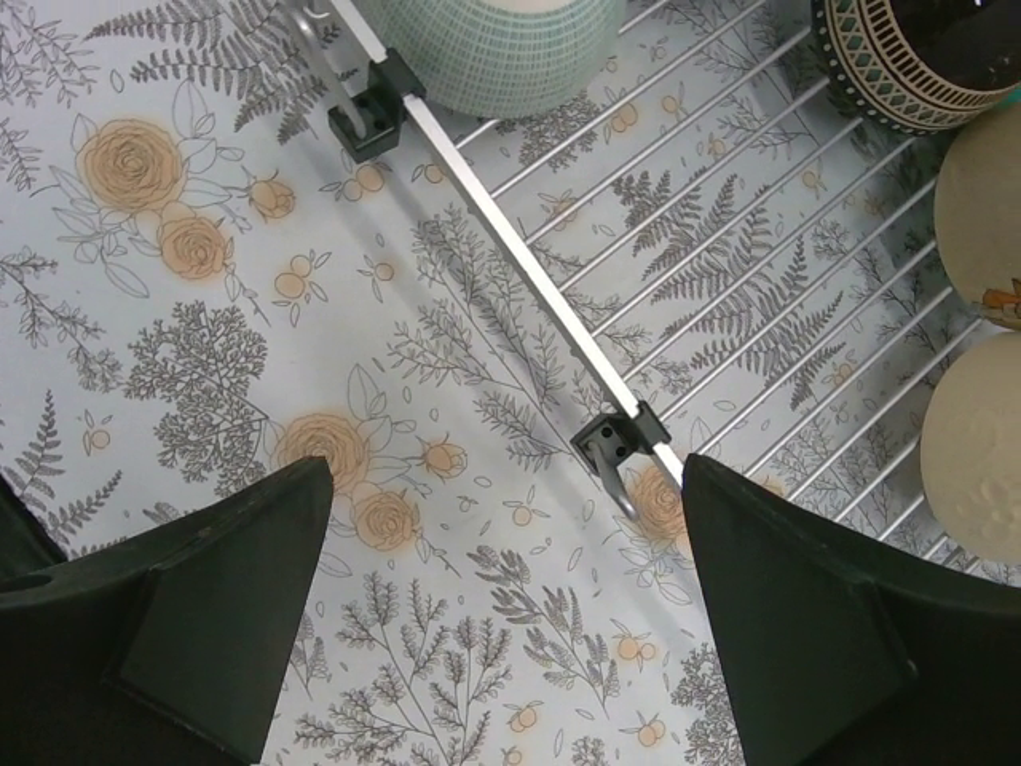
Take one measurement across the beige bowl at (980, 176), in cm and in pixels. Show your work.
Real size ≈ 8.5 cm
Opposite edges: (977, 120), (977, 304)
Apparent size = 304 - 120 = 184 px
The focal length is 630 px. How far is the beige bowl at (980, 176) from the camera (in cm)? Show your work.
Depth = focal length * real size / apparent size = 630 * 8.5 / 184 = 29.1 cm
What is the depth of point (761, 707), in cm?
10.2
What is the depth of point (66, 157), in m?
0.26
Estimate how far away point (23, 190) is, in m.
0.25
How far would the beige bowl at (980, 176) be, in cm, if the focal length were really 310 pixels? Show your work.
Depth = focal length * real size / apparent size = 310 * 8.5 / 184 = 14.3 cm
